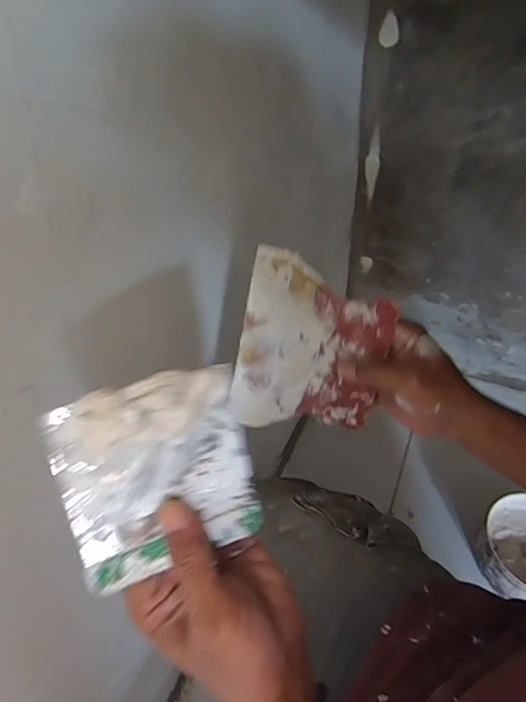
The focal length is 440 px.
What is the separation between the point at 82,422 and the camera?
0.228m

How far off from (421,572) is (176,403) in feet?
1.546

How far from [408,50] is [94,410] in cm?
83.6

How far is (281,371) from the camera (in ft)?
1.400

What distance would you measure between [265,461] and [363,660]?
486 mm

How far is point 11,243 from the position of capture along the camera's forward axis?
9.81 inches

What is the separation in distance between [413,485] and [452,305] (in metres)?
0.431

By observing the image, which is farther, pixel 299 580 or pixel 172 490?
pixel 299 580

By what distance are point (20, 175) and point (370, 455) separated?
0.871 m

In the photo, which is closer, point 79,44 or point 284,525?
point 79,44

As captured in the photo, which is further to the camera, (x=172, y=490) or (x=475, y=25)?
(x=475, y=25)

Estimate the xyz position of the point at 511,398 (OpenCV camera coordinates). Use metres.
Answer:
(0.631, 0.121, 1.127)

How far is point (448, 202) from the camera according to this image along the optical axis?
91.0cm

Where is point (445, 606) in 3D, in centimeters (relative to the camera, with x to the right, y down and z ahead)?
(21.1, 29.5, 51.3)

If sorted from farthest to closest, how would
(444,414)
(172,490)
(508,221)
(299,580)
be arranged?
(508,221)
(299,580)
(444,414)
(172,490)

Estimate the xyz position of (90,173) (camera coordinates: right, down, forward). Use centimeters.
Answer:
(-11.2, -11.6, 29.0)

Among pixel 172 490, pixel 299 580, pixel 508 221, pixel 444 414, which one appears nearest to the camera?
pixel 172 490

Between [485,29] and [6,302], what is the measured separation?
32.42 inches

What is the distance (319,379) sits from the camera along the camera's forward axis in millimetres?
425

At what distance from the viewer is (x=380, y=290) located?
3.654 feet

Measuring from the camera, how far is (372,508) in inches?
26.01

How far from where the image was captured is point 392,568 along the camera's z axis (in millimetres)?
556

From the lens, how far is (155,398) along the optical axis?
23.3 cm
